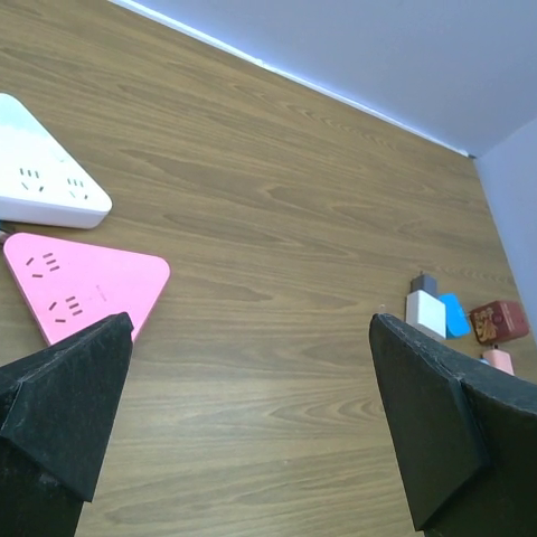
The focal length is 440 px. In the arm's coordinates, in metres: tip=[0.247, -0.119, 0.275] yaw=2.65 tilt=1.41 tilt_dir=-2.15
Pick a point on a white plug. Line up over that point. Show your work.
White plug: at (0, 168)
Where the gripper would land: (93, 431)
Error right in the image ≈ -0.115 m
Error up in the image ≈ 0.176 m
Image right, in the arm's axes = (cos(yaw), sin(yaw)) = (cos(2.65), sin(2.65)) = (-0.882, 0.472)
Image up, in the arm's axes = (-sin(yaw), cos(yaw)) = (-0.472, -0.882)
Move = error right · image right + error up · image up = -0.115 · (-0.882, 0.472) + 0.176 · (-0.472, -0.882) = (0.018, -0.210) m
Target = tip + move = (0.247, -0.119) + (0.018, -0.210) = (0.265, -0.329) m
Length of the move = √(0.018² + (-0.210)²) = 0.211 m
Already lined up (within 0.02 m)? 0.211 ≥ 0.02, so no
